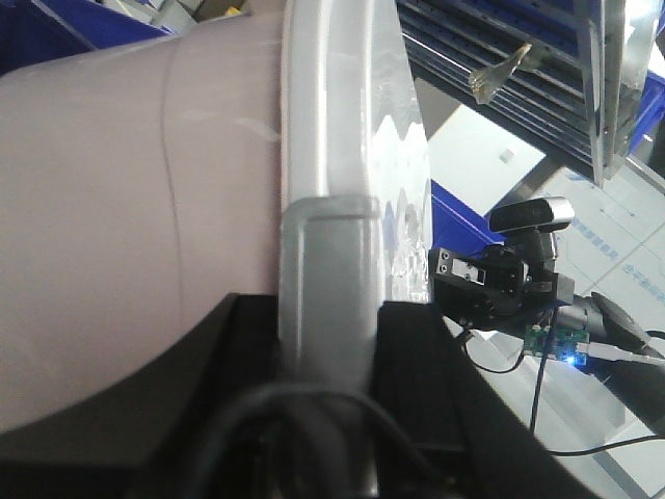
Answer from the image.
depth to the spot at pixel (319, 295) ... 93 mm
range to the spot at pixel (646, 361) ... 483 mm
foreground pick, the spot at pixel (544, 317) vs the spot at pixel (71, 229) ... The spot at pixel (71, 229)
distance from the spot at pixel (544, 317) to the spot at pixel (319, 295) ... 406 mm
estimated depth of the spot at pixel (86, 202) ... 143 mm
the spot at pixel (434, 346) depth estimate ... 92 mm
